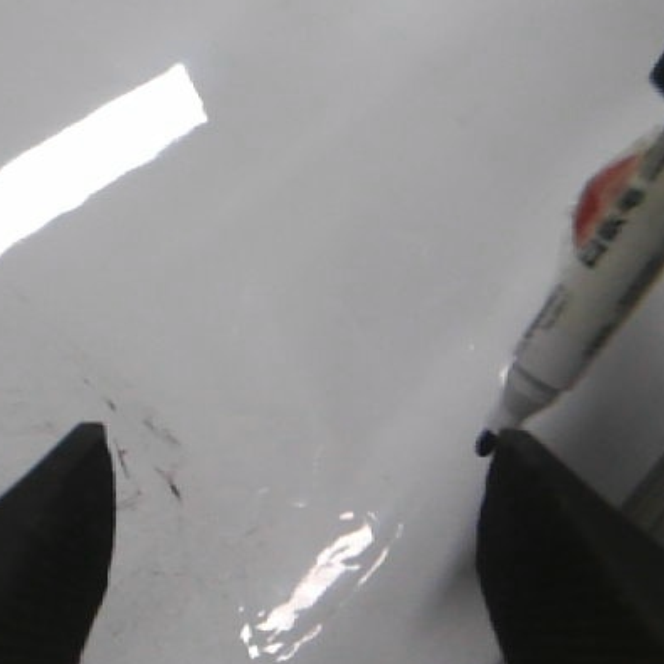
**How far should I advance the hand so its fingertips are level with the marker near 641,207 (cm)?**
5.8 centimetres from the fingertips.

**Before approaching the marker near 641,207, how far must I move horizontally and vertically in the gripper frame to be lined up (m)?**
Move 0.068 metres right and 0.022 metres up.

